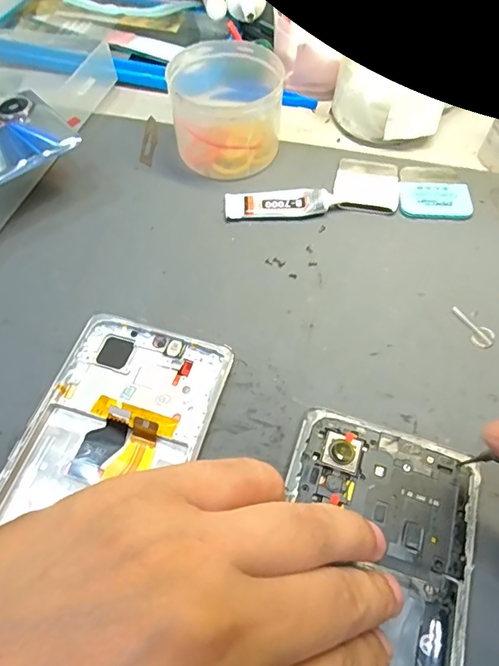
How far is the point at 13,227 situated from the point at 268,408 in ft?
0.572

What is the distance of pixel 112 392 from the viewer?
0.688 feet

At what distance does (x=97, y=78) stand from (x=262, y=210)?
14.3 cm

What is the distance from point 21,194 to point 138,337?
11.6 centimetres

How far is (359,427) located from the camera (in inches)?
7.77

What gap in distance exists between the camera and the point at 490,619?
0.168m

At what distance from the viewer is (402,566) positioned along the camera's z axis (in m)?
0.170

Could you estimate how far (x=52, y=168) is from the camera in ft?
0.944

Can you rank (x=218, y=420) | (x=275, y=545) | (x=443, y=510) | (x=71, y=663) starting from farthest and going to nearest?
(x=218, y=420) → (x=443, y=510) → (x=275, y=545) → (x=71, y=663)

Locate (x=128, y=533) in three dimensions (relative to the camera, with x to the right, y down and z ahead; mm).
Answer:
(-26, 43, 103)

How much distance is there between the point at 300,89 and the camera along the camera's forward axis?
1.104ft

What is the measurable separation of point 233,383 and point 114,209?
0.128 meters

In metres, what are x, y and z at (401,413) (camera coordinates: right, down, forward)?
(0.067, 0.035, 0.209)

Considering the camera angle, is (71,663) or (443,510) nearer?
(71,663)

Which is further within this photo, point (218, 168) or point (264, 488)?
point (218, 168)

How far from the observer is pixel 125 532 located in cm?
10.3

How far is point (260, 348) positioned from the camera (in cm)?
22.5

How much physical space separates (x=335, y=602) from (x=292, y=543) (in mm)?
20

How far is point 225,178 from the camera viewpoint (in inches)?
11.32

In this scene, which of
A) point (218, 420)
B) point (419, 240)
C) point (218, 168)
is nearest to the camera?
point (218, 420)

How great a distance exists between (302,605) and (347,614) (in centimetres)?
1.9

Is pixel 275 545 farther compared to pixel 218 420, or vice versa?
pixel 218 420

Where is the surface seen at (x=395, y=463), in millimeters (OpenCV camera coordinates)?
(58, 52, 190)
